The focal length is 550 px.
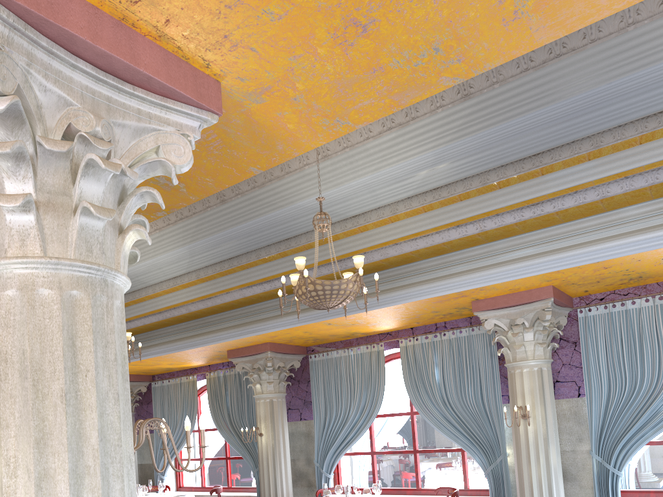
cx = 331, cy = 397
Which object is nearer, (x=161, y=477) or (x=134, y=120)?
(x=134, y=120)

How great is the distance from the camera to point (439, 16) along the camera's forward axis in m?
2.15

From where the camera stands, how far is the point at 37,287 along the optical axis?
2028 millimetres

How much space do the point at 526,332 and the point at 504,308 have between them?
1.42 feet

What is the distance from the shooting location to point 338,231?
6.97 metres

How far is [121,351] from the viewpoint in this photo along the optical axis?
7.50 ft

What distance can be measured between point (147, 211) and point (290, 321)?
4646 millimetres

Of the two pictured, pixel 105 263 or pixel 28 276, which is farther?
pixel 105 263

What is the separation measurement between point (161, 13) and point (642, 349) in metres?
6.91

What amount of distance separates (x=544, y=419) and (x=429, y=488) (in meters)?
2.87

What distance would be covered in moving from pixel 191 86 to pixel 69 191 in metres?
0.69

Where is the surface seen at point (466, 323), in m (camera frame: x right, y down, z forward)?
(2.11, -1.16, 8.66)

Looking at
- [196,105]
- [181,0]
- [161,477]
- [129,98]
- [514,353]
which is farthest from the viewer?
[161,477]

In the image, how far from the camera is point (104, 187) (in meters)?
2.16

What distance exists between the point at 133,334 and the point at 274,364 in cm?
314

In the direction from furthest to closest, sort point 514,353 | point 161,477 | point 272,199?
point 161,477
point 514,353
point 272,199

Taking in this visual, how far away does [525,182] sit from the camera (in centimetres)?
575

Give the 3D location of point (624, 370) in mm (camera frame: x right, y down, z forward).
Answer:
(3832, -354, 7253)

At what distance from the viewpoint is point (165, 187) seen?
136 inches

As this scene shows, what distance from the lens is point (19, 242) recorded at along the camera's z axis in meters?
2.01

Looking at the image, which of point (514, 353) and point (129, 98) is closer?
point (129, 98)

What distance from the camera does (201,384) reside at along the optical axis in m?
12.7

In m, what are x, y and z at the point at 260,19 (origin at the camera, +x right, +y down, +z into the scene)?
(-0.27, -1.43, 2.10)
